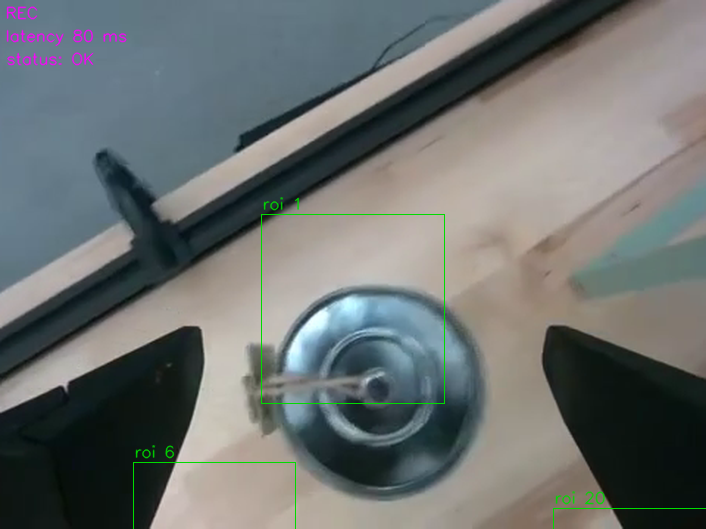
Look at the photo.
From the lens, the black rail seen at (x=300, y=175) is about 10.3 inches away.
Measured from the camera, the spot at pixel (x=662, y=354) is 10.4 inches away.
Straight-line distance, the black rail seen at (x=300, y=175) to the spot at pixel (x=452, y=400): 5.9 inches.
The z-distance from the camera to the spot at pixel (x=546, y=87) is 11.7 inches.
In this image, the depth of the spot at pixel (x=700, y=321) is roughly 10.6 inches.
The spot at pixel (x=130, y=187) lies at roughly 9.5 inches from the camera.
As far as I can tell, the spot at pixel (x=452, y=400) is 6.7 inches from the camera.
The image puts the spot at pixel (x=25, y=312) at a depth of 9.6 inches.
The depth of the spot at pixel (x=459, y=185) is 11.1 inches.
